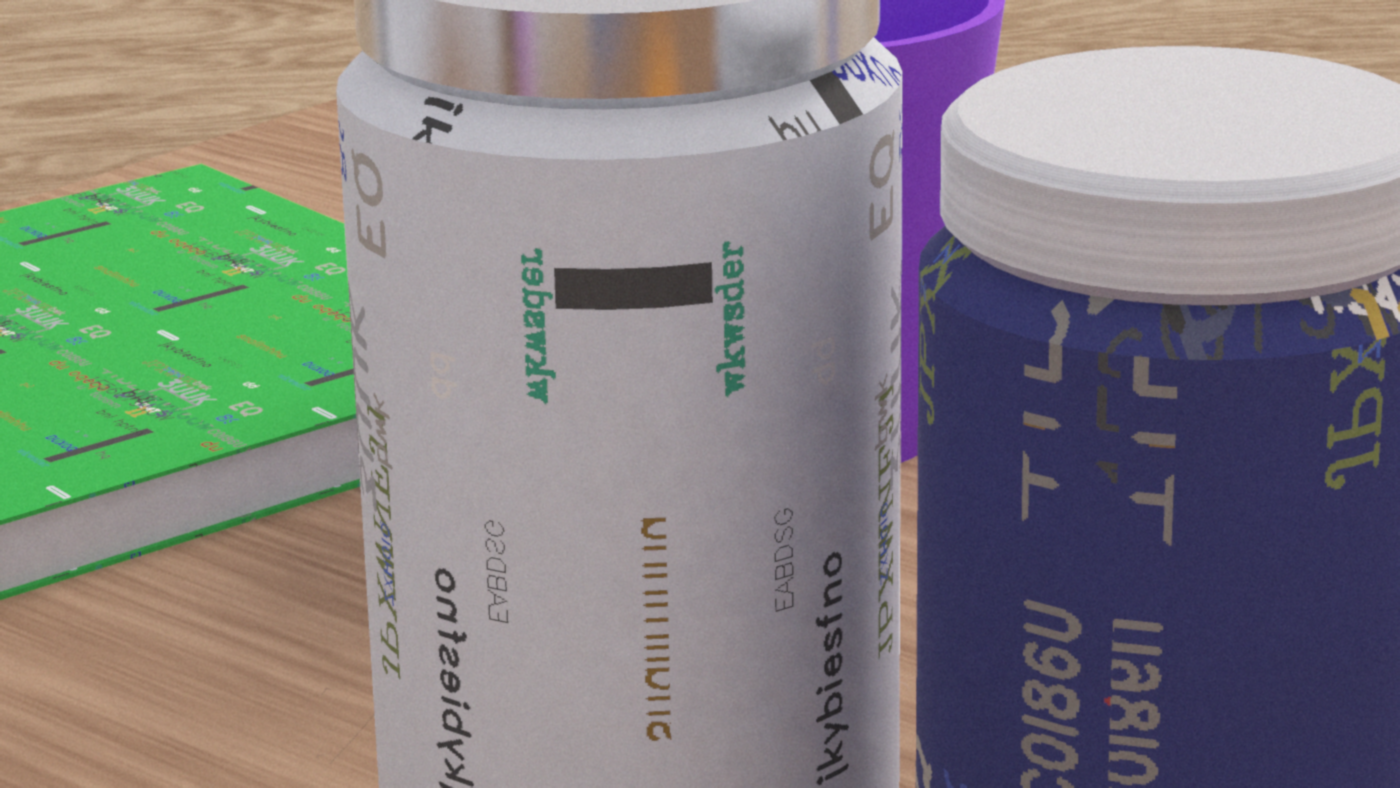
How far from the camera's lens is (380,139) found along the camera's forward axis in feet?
1.41

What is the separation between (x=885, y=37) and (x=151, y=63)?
2.85 meters

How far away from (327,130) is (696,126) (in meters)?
0.46

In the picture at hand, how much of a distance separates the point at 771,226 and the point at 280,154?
0.45 m

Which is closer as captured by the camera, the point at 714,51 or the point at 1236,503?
the point at 1236,503

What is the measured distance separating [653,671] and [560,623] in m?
0.01

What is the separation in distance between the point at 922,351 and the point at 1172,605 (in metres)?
0.05

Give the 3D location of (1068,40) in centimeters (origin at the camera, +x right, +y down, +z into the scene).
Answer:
(40.2, -38.5, 360.1)

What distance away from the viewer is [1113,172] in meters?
0.38

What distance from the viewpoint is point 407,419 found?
44.1 cm

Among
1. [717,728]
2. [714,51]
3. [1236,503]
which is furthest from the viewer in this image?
[717,728]

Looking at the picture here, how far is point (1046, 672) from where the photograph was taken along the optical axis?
39.9 cm

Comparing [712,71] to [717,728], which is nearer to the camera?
[712,71]

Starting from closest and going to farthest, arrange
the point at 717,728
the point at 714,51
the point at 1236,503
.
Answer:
the point at 1236,503, the point at 714,51, the point at 717,728

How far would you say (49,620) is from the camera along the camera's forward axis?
591 mm

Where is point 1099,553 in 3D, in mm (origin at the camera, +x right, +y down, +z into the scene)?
(47, 19, 390)

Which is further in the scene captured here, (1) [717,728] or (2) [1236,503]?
(1) [717,728]

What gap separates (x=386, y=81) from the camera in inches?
17.05

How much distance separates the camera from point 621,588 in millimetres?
435

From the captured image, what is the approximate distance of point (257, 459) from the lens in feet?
2.06

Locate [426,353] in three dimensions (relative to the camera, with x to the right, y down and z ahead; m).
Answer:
(-0.036, -0.005, 0.434)

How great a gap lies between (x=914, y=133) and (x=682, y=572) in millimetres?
199

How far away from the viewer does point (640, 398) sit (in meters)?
0.43
